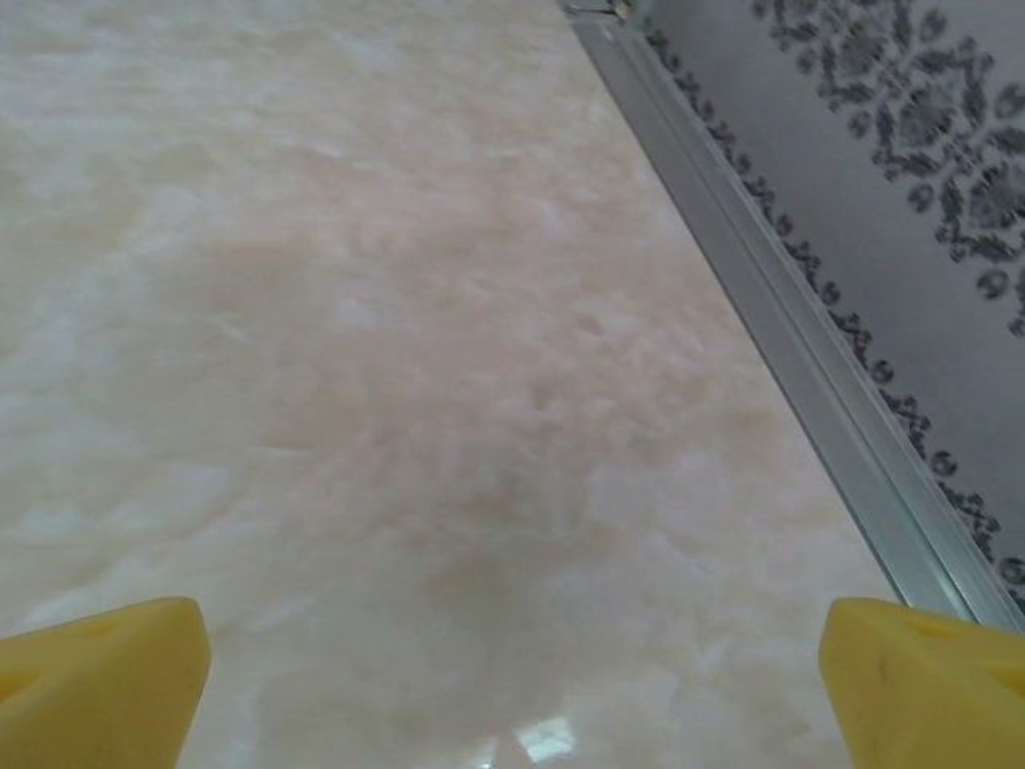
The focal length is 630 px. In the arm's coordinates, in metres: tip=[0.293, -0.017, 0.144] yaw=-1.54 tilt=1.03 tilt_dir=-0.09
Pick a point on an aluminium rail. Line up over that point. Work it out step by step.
Aluminium rail: at (769, 305)
Spot straight below the gripper: (432, 718)
Offset right in the image ≈ 0.170 m
Offset up in the image ≈ 0.202 m
Image right, in the arm's axes = (cos(yaw), sin(yaw)) = (cos(-1.54), sin(-1.54)) = (0.031, -1.000)
Image up, in the arm's axes = (-sin(yaw), cos(yaw)) = (1.000, 0.031)
Move = offset right × image right + offset up × image up = 0.170 × (0.031, -1.000) + 0.202 × (1.000, 0.031) = (0.207, -0.164) m
New position = tip + move = (0.293, -0.017) + (0.207, -0.164) = (0.500, -0.181) m
Length of the move = √(0.207² + (-0.164)²) = 0.264 m
Lined up before the move (within 0.02 m)? 0.264 ≥ 0.02, so no
